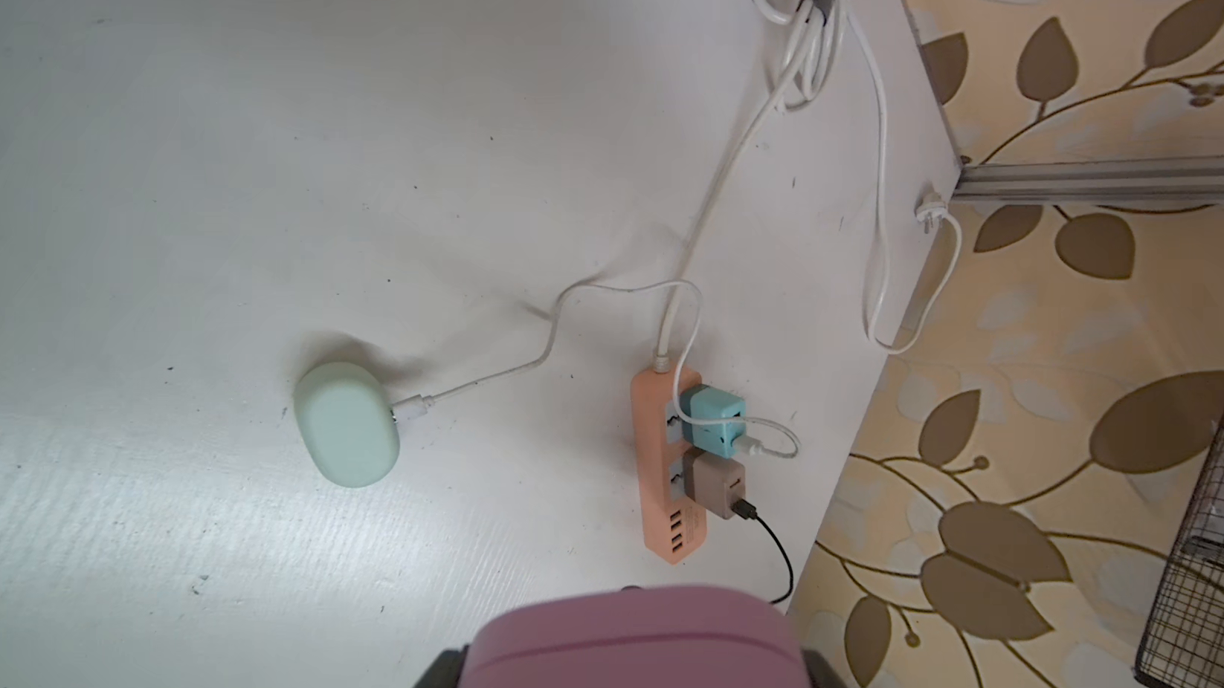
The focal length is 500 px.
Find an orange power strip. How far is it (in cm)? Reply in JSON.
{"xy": [674, 518], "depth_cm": 41.5}
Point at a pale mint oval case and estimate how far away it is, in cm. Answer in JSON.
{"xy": [343, 403], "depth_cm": 23.8}
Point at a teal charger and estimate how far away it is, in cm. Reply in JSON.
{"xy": [704, 400], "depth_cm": 36.3}
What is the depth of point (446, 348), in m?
0.29
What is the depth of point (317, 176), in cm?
23.0
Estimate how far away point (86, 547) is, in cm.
21.1
